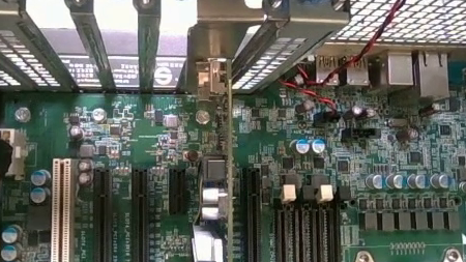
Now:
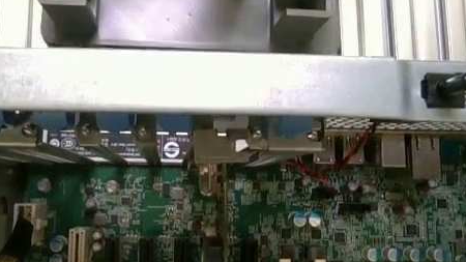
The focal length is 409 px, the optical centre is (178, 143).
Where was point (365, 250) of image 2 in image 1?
[369, 178]
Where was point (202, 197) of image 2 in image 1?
[198, 125]
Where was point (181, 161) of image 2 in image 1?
[174, 86]
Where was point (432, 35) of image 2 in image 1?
out of view
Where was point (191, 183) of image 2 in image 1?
[185, 111]
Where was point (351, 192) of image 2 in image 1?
[355, 117]
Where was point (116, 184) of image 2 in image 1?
[104, 113]
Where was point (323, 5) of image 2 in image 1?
out of view
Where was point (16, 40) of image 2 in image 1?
out of view
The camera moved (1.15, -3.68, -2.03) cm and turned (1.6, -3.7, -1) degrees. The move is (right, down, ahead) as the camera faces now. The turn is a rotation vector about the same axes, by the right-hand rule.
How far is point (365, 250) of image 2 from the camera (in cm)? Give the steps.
Match in image 1: (369, 178)
Lens distortion: small
Corrected for the turn = (369, 178) rotated by (-1.6, 3.7, 1) degrees = (402, 195)
Shift in y = 195 − 250 = -55 px
Pixels from centre = 195 − 143 = 52 px
Depth = (focal length × move down − pixels from centre × move ahead) ÷ shift = (409 × (-3.68) − 52 × (-2.03)) ÷ (-55) = (-1505.12 − (-105.56)) ÷ (-55) = -1399.56 ÷ (-55) = 25.4 cm
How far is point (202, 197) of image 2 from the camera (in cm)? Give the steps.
Match in image 1: (198, 125)
Lens distortion: small
Corrected for the turn = (198, 125) rotated by (-1.6, 3.7, 1) degrees = (225, 137)
Shift in y = 137 − 197 = -60 px
Pixels from centre = 137 − 143 = -6 px
Depth = (focal length × move down − pixels from centre × move ahead) ÷ shift = (409 × (-3.68) − (-6) × (-2.03)) ÷ (-60) = (-1505.12 − 12.18) ÷ (-60) = -1517.3 ÷ (-60) = 25.3 cm
